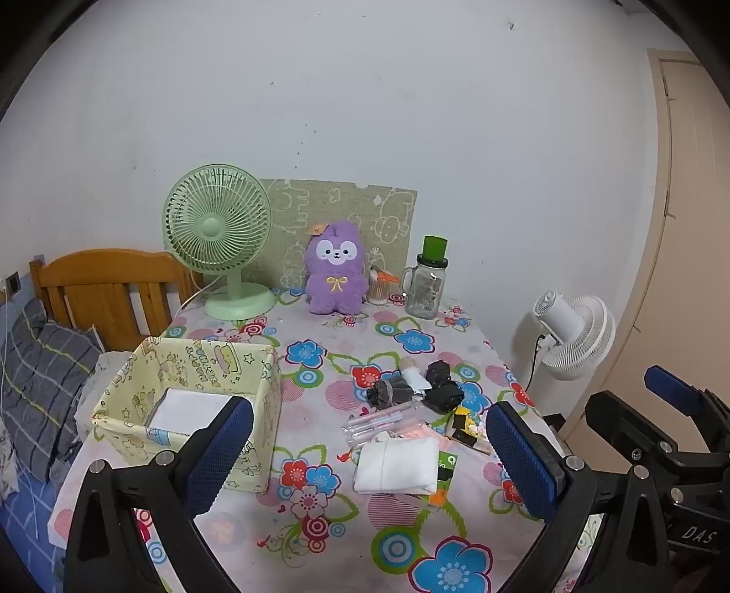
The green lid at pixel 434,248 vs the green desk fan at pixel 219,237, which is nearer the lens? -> The green desk fan is closest.
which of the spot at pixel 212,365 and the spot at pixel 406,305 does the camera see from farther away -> That would be the spot at pixel 406,305.
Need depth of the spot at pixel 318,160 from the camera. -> Roughly 58.2 centimetres from the viewpoint.
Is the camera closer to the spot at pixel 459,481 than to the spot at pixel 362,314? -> yes
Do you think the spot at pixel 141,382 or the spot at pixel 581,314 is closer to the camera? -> The spot at pixel 141,382, it seems.
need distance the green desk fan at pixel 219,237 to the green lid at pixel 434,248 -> I get 43.1 centimetres.
